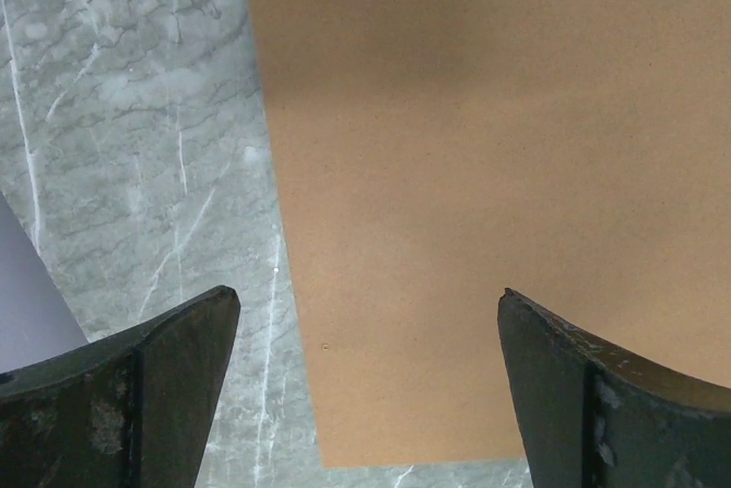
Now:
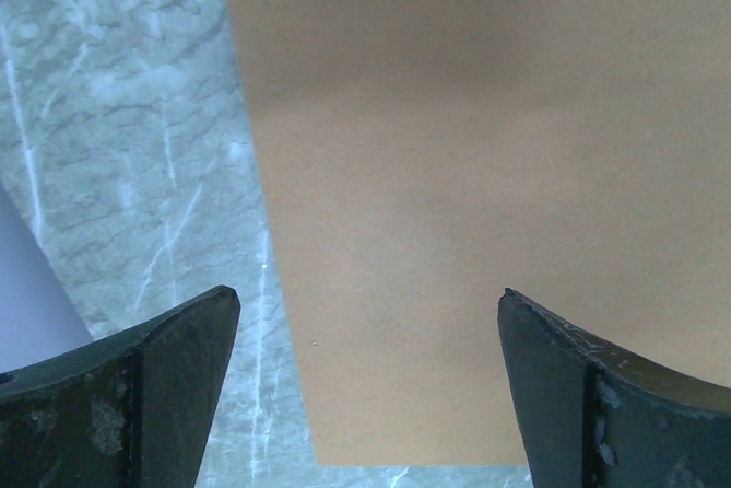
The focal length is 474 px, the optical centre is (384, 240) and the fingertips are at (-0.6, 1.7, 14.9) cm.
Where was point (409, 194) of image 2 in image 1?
[424, 197]
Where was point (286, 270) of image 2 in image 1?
[299, 274]
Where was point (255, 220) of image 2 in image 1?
[268, 224]
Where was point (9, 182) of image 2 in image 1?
[7, 187]
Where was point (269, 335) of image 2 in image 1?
[278, 339]
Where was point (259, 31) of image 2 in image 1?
[281, 36]
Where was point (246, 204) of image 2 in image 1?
[260, 208]
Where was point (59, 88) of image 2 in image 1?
[67, 89]
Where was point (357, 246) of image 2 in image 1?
[371, 249]
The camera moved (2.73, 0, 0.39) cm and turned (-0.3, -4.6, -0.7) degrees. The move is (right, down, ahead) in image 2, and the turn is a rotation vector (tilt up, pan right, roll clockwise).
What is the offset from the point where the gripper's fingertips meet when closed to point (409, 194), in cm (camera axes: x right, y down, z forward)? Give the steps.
Same point in image 1: (424, 197)
Lens distortion: small
Corrected for the turn = (424, 197) rotated by (0.3, 4.6, 0.7) degrees = (463, 195)
Disparity in x = 463 - 409 = 54 px
Pixels from centre = 463 - 384 = 79 px
Depth = (focal length * move right - pixels from centre * move ahead) / disparity = (474 * 2.73 - 79 * 0.39) / 54 = (1294.02 - 30.81) / 54 = 1263.21 / 54 = 23.4 cm
Right of the camera = (x - centre x) * depth / focal length = (409 - 384) * 23.4 / 474 = 1.2 cm
Down from the camera = (y - centre y) * depth / focal length = (194 - 240) * 23.4 / 474 = -2.3 cm
From the fingertips = (right, down, depth) - fingertips = (1.2, -2.3, 23.4) - (-0.6, 1.7, 14.9) = (1.8, -4.0, 8.5) cm
If I closed now, would that point be between the fingertips? no
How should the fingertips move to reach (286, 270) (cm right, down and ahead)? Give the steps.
Same point in image 1: (299, 274)
Lens distortion: small
Corrected for the turn = (299, 274) rotated by (0.3, 4.6, 0.7) degrees = (337, 270)
Disparity in x = 337 - 286 = 51 px
Pixels from centre = 337 - 384 = -47 px
Depth = (focal length * move right - pixels from centre * move ahead) / disparity = (474 * 2.73 - (-47) * 0.39) / 51 = (1294.02 - (-18.33)) / 51 = 1312.35 / 51 = 25.7 cm
Right of the camera = (x - centre x) * depth / focal length = (286 - 384) * 25.7 / 474 = -5.3 cm
Down from the camera = (y - centre y) * depth / focal length = (270 - 240) * 25.7 / 474 = 1.6 cm
From the fingertips = (right, down, depth) - fingertips = (-5.3, 1.6, 25.7) - (-0.6, 1.7, 14.9) = (-4.7, -0.1, 10.8) cm
If I closed now, would that point be between the fingertips? no
